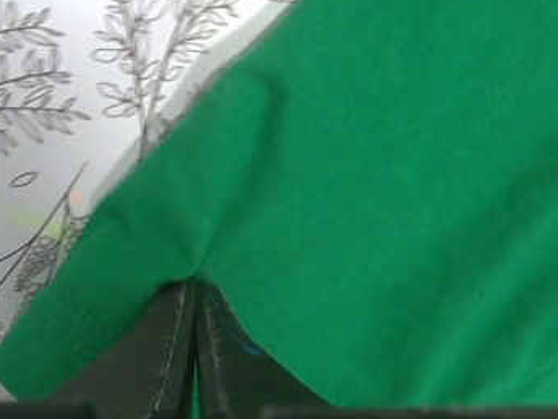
Operator: Along the viewing direction, how far away is the point at (407, 96), in cm?
Robot: 15.1 cm.
Operator: From the point at (140, 335), how far is the point at (414, 384), in cm?
Robot: 9.8 cm.
Operator: From this vantage point, how far off is the point at (313, 192), in cm?
Robot: 15.2 cm.
Operator: Camera distance of the point at (179, 325), in cm?
Robot: 10.9 cm.
Operator: Distance from camera to the point at (278, 401): does it exceed 10 cm?
Robot: Nope.
Operator: Work out how far the point at (407, 96) is from the point at (179, 325). [cm]
Robot: 7.8 cm.
